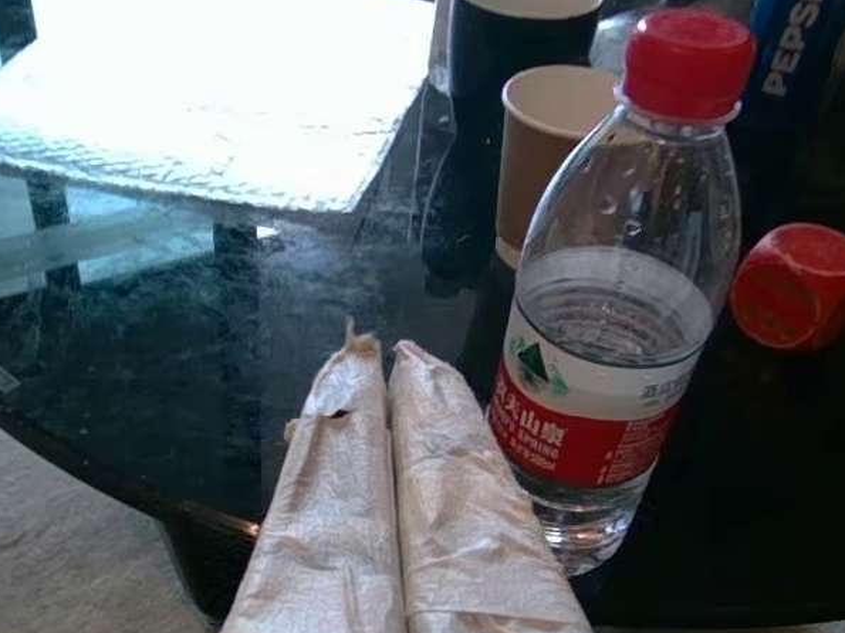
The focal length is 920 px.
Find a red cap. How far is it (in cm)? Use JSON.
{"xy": [689, 54], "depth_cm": 23.4}
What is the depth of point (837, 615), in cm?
36.8
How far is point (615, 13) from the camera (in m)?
0.69
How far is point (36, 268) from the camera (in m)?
0.51
